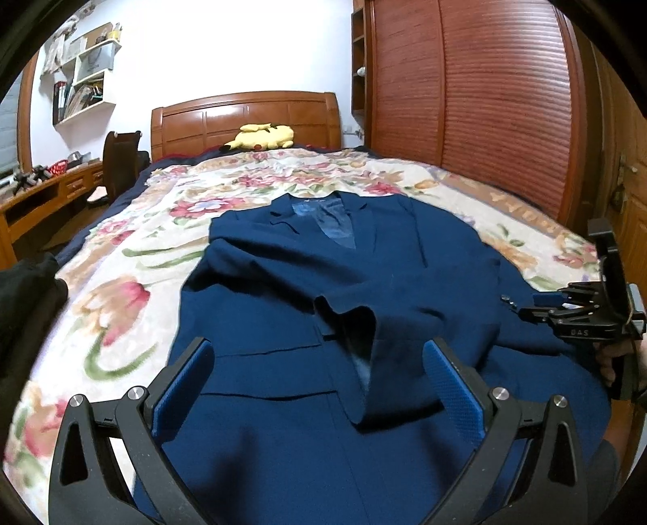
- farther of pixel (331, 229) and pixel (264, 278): pixel (331, 229)
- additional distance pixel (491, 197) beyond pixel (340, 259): 31.7 cm
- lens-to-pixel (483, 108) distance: 63.1 cm
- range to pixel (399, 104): 106.6 cm
